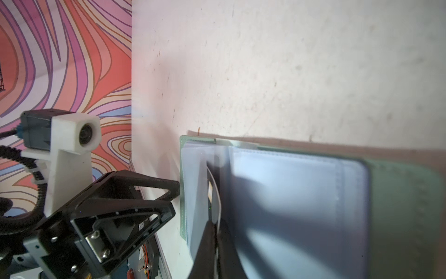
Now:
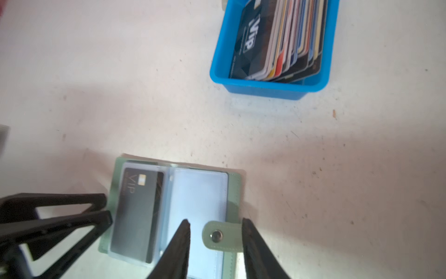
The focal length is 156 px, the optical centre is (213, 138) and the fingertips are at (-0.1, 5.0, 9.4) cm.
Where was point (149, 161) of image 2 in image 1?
[208, 140]
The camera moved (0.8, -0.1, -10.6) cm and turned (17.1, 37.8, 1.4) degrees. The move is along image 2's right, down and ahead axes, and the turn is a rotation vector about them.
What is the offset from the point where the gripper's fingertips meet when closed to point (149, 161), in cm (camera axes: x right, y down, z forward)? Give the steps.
Match in image 1: (208, 140)
Lens distortion: small
Corrected for the turn = (208, 140) rotated by (-17.1, -37.8, -1.4) degrees = (79, 200)
Parallax in x = 79 - 149 = -70 px
Pixels from centre = 79 - 213 = -134 px
Depth = (focal length · move right - pixels from centre · move ahead) / parallax = (156 · 0.8 - (-134) · (-10.6)) / (-70) = (124.8 - 1420.4) / (-70) = -1295.6 / (-70) = 18.5 cm
Right of the camera ≈ -7.6 cm
Down from the camera ≈ 2.5 cm
Offset = (right, down, depth) - fingertips = (-7.6, 2.5, 18.5) - (-0.1, 5.0, 9.4) = (-7.5, -2.5, 9.1) cm
Between the fingers? no
